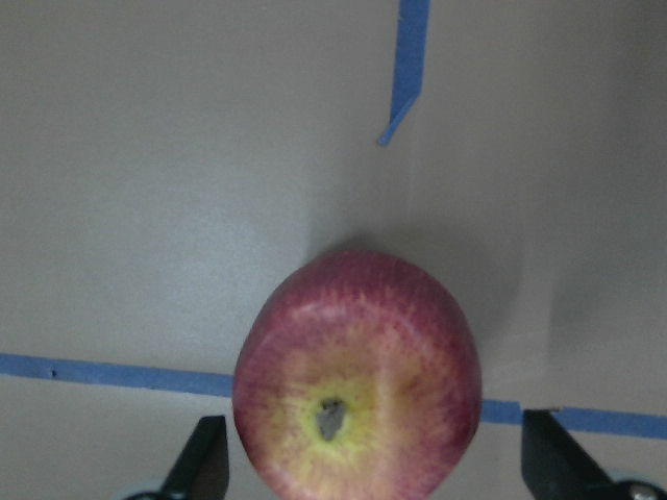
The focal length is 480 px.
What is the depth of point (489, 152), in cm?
16.8
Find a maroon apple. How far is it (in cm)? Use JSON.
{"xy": [357, 395], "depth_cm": 12.1}
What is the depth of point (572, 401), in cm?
18.4
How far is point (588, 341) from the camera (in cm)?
17.8
